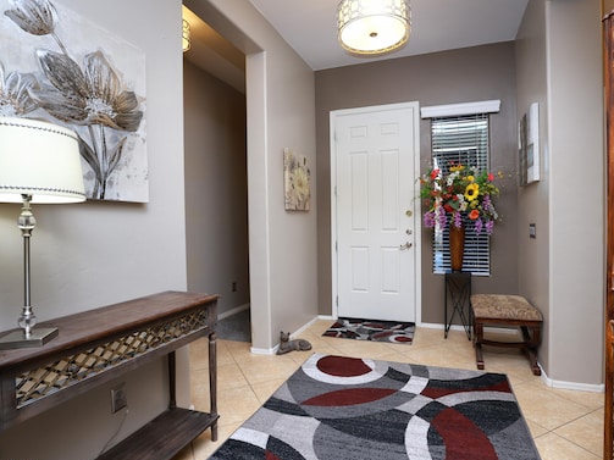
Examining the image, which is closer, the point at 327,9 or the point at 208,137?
the point at 327,9

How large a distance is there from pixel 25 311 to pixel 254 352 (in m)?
2.23

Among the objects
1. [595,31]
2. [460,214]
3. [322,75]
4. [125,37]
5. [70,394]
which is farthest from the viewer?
[322,75]

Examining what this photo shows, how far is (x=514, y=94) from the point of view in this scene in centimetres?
345

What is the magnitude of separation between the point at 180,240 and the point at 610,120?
208 cm

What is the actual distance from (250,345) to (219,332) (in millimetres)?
662

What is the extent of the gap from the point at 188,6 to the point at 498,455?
3.19m

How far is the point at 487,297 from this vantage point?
2924 mm

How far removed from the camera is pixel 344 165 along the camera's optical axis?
4.10 meters

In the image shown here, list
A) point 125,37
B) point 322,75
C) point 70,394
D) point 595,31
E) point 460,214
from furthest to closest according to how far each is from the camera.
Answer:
point 322,75 > point 460,214 > point 595,31 > point 125,37 > point 70,394

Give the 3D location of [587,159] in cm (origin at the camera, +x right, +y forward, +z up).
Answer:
(183, 224, 46)

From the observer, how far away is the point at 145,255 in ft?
6.14

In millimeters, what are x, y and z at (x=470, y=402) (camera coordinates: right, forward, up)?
(1032, 2196, -1083)

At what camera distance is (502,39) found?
3447mm

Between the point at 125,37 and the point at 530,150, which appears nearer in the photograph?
the point at 125,37

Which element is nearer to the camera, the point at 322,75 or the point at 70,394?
the point at 70,394

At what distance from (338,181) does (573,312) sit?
8.41 ft

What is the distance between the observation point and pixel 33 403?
1.08m

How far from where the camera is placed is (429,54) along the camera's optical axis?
3.75 meters

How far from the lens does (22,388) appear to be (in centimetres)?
107

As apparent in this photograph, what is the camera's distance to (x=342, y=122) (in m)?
4.09

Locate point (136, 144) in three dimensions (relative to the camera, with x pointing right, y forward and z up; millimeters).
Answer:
(-834, 1788, 419)

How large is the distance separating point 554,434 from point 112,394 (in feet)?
7.37
